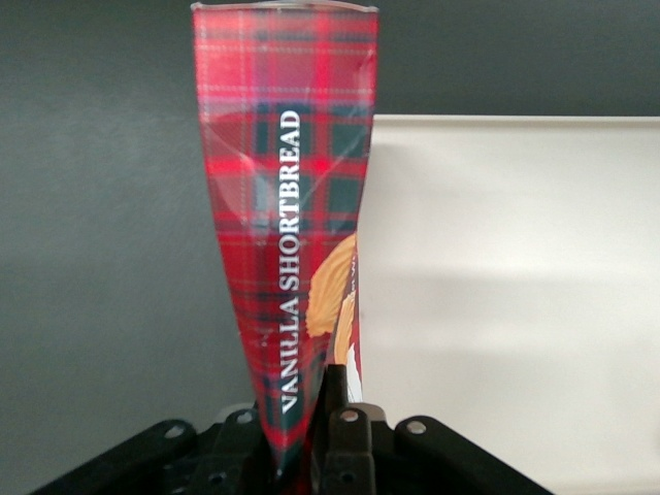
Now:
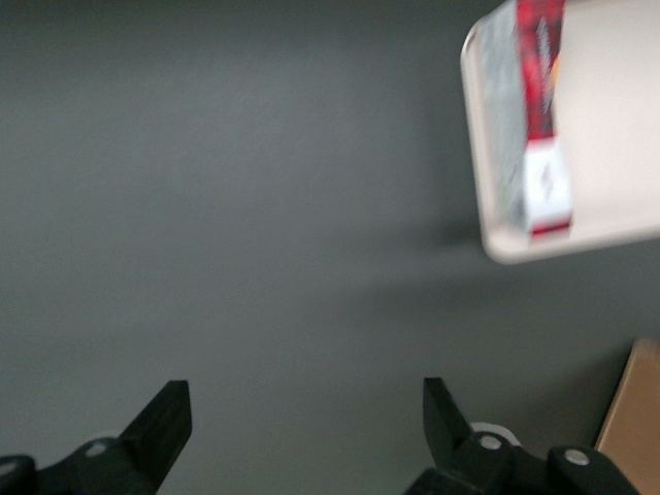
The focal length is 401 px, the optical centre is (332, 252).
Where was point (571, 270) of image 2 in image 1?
out of view
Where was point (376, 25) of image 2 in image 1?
[119, 90]
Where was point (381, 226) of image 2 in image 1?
[82, 428]
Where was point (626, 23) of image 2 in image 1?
[513, 175]
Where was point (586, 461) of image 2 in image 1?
on the gripper
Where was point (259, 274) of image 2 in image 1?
out of view
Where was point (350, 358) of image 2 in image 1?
out of view
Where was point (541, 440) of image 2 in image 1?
out of view
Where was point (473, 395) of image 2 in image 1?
out of view
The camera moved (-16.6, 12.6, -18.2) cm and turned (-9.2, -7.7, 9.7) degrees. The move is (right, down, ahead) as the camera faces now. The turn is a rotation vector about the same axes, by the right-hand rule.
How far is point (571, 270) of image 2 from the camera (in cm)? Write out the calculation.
In image 1: out of view, so can't triangulate
Depth ≈ 48.6 cm
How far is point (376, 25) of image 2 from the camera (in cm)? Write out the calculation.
In image 1: (119, 90)
Lens distortion: small
With the camera's turn undone = (119, 90) rotated by (9.2, 7.7, -9.7) degrees = (142, 59)
Parallax in x = 142 - 376 = -234 px
Pixels from centre = 142 - 332 = -190 px
Depth = (focal length · move right - pixels from centre · move ahead) / parallax = (401 · (-16.6) - (-190) · (-18.2)) / (-234) = (-6656.6 - 3458) / (-234) = -10114.6 / (-234) = 43.2 cm
